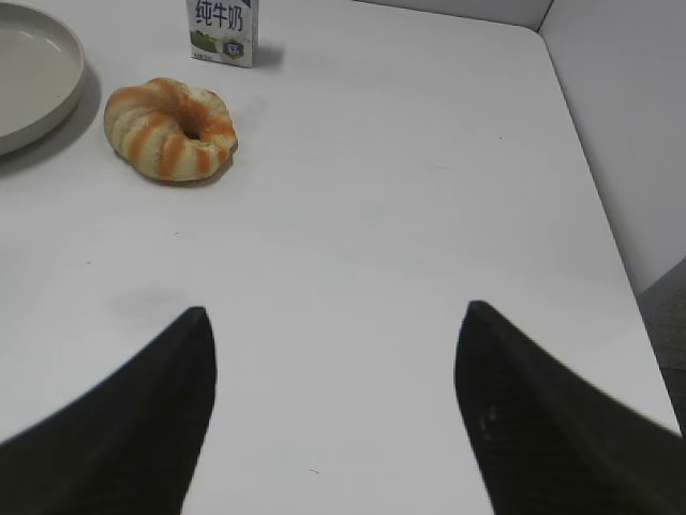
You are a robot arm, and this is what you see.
I want to know how far the surface at (282, 162) is from the camera. Answer in cm. Use a full sentence.
=> From the lens, the surface at (282, 162) is about 45.2 centimetres away.
How far does the camera sit from the surface at (476, 174) in cm? Use a full sentence.
=> The surface at (476, 174) lies at roughly 47.8 centimetres from the camera.
Measured from the camera, is the surface at (655, 184) farther than the surface at (323, 428)? Yes or no?
=> Yes
Which of the surface at (71, 116) and the surface at (297, 260) is the camera farther from? Use a full sentence.
=> From the camera's viewpoint, the farther of the surface at (71, 116) and the surface at (297, 260) is the surface at (71, 116).
From where this photo was taken, how far away is the surface at (104, 357) in cm? Use a full sentence.
=> From where the picture was taken, the surface at (104, 357) is about 32.1 centimetres away.
need distance the surface at (282, 162) to the surface at (71, 116)
Answer in cm. Use a full sentence.
=> Between the surface at (282, 162) and the surface at (71, 116), the distance is 18.4 centimetres.
What's the straight distance from the surface at (655, 184) over to the surface at (104, 357) in cm? Use a full sentence.
=> The distance separating the surface at (655, 184) and the surface at (104, 357) is roughly 43.7 centimetres.
